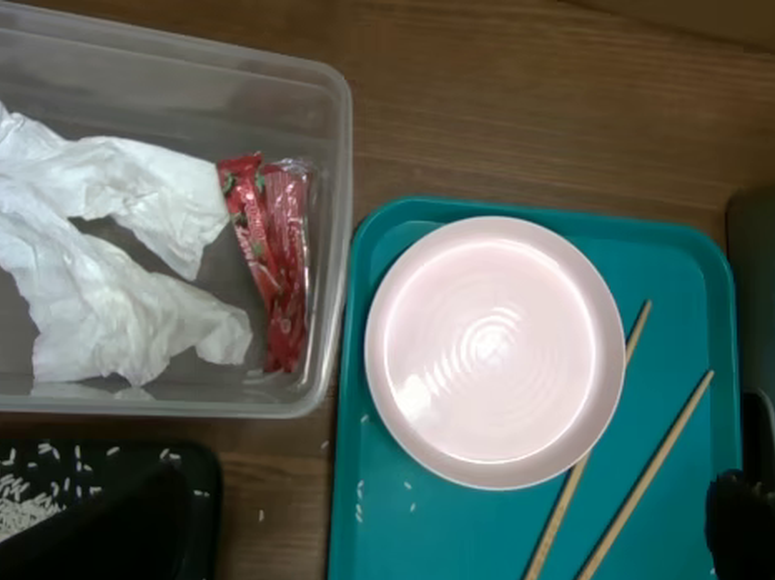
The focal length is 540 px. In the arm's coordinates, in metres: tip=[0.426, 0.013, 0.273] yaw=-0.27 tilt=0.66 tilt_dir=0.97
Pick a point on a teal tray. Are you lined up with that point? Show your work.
Teal tray: at (448, 549)
Going straight down, the gripper lands at: (349, 417)
Gap right in the image ≈ 0.069 m
Gap up in the image ≈ -0.087 m
Image right, in the arm's axes = (cos(yaw), sin(yaw)) = (cos(-0.27), sin(-0.27)) = (0.964, -0.267)
Image up, in the arm's axes = (-sin(yaw), cos(yaw)) = (0.267, 0.964)
Move = gap right × image right + gap up × image up = 0.069 × (0.964, -0.267) + (-0.087) × (0.267, 0.964) = (0.043, -0.102) m
Goal = tip + move = (0.426, 0.013) + (0.043, -0.102) = (0.469, -0.089) m
Distance to move = √(0.043² + (-0.102)²) = 0.111 m
Lined up (within 0.02 m)? 0.111 ≥ 0.02, so no
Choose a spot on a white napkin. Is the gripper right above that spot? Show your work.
White napkin: at (123, 180)
Going straight down, the gripper lands at: (349, 417)
Gap right in the image ≈ -0.139 m
Gap up in the image ≈ 0.140 m
Image right, in the arm's axes = (cos(yaw), sin(yaw)) = (cos(-0.27), sin(-0.27)) = (0.964, -0.267)
Image up, in the arm's axes = (-sin(yaw), cos(yaw)) = (0.267, 0.964)
Move = gap right × image right + gap up × image up = -0.139 × (0.964, -0.267) + 0.140 × (0.267, 0.964) = (-0.097, 0.172) m
Goal = tip + move = (0.426, 0.013) + (-0.097, 0.172) = (0.329, 0.185) m
Distance to move = √((-0.097)² + 0.172²) = 0.197 m
Lined up (within 0.02 m)? 0.197 ≥ 0.02, so no
